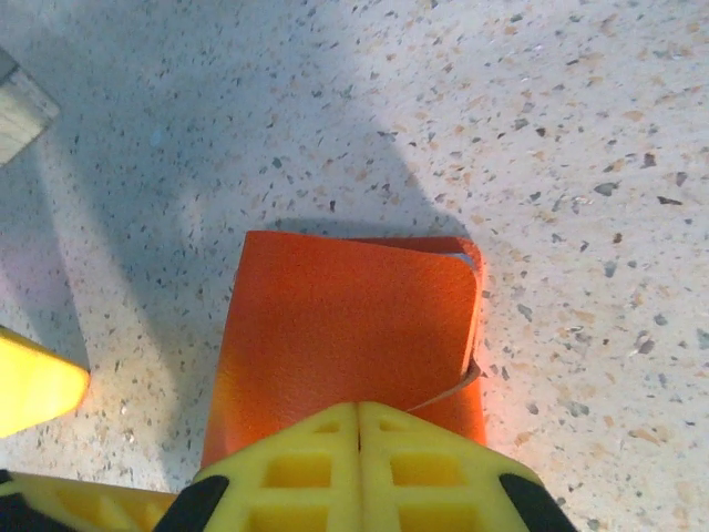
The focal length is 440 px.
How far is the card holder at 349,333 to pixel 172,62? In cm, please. 14 cm.
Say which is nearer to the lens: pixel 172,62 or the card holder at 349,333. The card holder at 349,333.
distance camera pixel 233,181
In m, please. 0.14 m.
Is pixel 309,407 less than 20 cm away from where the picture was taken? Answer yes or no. Yes.
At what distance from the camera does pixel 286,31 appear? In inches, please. 6 in.
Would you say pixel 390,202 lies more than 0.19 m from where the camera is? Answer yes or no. No.
